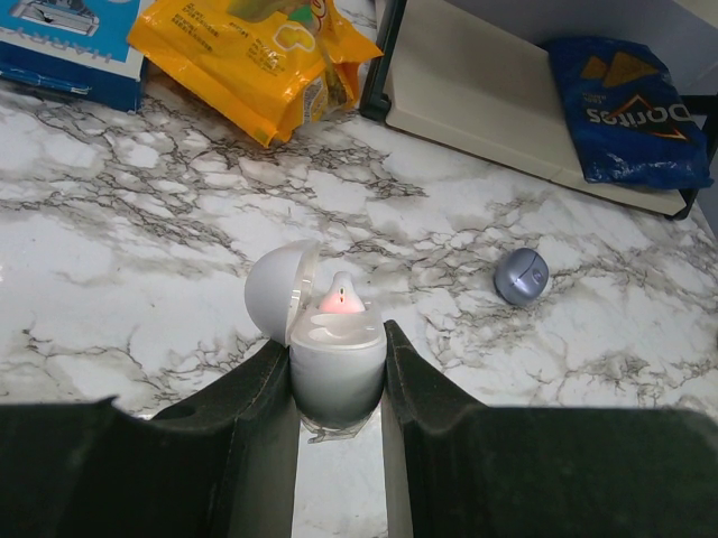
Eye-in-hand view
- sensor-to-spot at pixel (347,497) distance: 28.3 cm
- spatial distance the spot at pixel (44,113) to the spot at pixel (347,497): 33.5 cm
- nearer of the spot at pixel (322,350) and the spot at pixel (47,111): the spot at pixel (322,350)
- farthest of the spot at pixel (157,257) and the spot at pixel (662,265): the spot at pixel (662,265)
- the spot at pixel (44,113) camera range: 30.5 cm
